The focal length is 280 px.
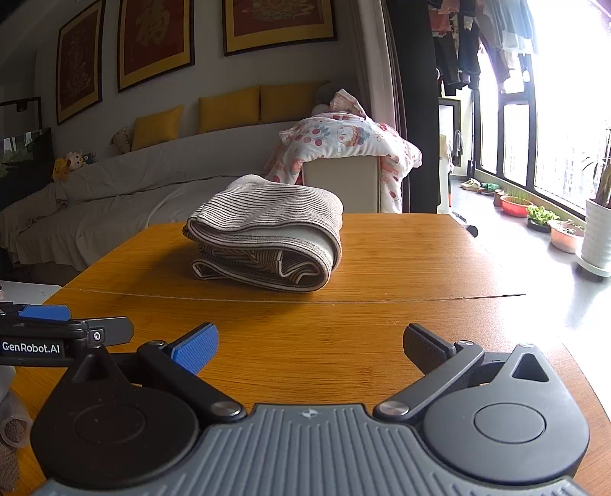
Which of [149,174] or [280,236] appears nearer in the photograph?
[280,236]

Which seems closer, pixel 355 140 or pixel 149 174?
pixel 355 140

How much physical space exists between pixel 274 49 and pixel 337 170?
116.8cm

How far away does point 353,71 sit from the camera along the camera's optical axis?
53.73 inches

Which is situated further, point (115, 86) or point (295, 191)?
point (115, 86)

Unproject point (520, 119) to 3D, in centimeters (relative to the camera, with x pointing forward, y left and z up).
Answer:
(212.7, -223.0, 147.1)

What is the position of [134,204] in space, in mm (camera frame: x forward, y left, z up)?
(1156, 834, 258)

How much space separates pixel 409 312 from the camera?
9.12 inches

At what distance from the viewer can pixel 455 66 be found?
1.808m

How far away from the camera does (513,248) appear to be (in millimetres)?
1529

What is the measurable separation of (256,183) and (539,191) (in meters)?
2.921

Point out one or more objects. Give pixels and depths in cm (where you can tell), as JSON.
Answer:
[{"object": "sofa", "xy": [126, 190]}, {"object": "floral blanket", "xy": [343, 140], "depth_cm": 76.0}]

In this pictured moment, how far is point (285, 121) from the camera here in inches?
55.74

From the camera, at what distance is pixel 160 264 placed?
1.169 ft

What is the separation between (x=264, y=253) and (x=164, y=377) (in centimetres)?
19.8

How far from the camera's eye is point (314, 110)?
127.0 cm

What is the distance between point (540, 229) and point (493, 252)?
77.4cm

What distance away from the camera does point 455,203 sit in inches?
96.16
